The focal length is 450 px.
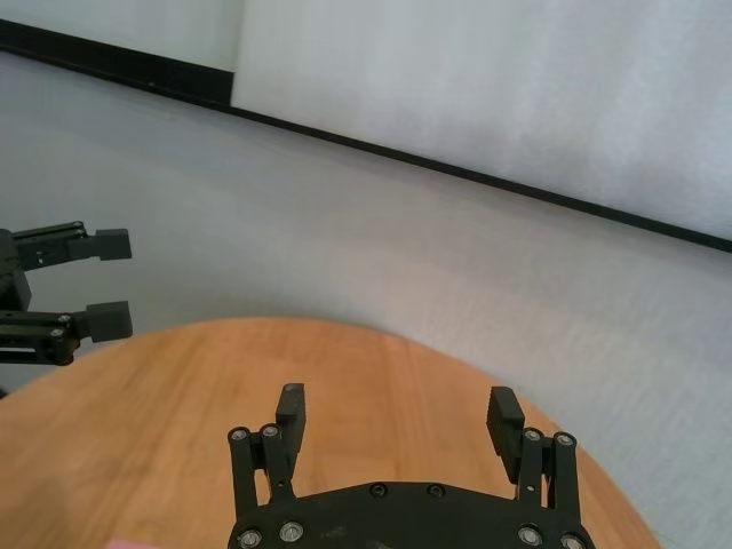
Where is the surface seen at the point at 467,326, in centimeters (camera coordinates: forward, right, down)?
(59.6, 13.4, 6.5)

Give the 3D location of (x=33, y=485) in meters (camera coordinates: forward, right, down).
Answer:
(0.331, -0.246, 0.154)

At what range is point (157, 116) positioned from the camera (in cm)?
74.4

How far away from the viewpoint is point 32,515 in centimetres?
31.1

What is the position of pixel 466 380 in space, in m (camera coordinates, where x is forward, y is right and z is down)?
(0.569, 0.126, 0.130)

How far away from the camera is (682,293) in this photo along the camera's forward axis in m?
0.470

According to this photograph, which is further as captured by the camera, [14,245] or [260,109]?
[260,109]

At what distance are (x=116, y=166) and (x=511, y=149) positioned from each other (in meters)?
0.706

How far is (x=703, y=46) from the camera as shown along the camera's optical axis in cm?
39.4

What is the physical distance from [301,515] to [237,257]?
2.237 feet

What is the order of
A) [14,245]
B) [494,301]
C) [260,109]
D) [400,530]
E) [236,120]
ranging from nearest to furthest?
[400,530] → [14,245] → [494,301] → [260,109] → [236,120]

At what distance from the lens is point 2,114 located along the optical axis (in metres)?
0.941

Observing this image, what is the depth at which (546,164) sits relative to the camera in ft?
1.566

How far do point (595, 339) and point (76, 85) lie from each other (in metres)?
0.940

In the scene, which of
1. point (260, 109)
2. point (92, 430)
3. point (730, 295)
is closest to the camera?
point (92, 430)

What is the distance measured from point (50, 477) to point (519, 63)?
56.0cm

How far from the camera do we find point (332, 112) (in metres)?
0.565

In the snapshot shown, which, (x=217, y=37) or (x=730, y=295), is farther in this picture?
(x=217, y=37)

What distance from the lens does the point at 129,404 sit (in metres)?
0.422

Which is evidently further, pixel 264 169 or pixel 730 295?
pixel 264 169

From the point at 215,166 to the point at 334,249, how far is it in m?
0.245

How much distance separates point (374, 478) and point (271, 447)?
299 millimetres

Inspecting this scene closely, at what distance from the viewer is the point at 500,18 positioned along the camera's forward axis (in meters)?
0.460
